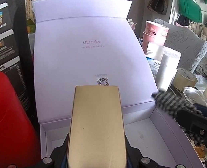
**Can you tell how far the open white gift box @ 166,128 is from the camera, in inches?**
8.1 inches.

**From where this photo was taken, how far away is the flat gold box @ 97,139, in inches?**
I'd estimate 3.3 inches.

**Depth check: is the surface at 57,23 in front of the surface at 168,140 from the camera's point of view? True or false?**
false

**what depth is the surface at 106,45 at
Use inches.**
About 9.3 inches.

